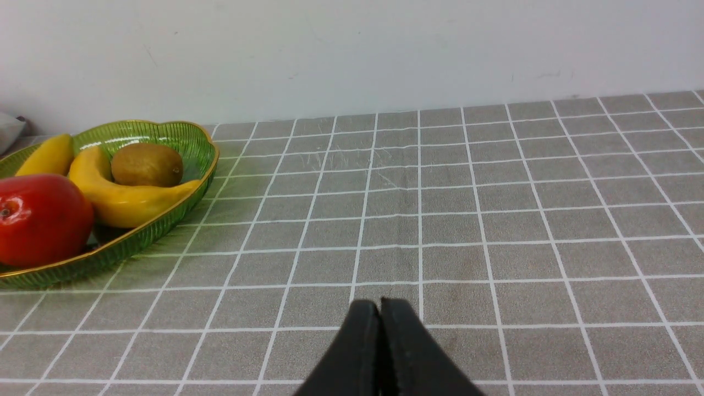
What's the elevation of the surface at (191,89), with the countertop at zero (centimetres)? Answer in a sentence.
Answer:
It's 4.4 centimetres up.
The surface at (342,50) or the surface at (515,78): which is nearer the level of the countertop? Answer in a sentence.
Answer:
It's the surface at (515,78).
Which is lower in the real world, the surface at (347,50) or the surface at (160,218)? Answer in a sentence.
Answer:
The surface at (160,218) is lower.
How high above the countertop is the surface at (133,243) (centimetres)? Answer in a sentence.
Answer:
Its height is 1.8 centimetres.
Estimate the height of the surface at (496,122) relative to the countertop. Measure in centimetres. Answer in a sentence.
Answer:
It's 0.0 centimetres up.
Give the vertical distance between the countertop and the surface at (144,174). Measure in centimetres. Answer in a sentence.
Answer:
Its height is 3.5 centimetres.
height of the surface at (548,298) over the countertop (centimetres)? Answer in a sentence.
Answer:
Its height is 0.0 centimetres.
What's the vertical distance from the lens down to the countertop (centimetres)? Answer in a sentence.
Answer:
It's 25.4 centimetres up.
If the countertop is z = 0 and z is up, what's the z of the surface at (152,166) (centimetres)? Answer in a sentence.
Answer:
It's 3.9 centimetres up.
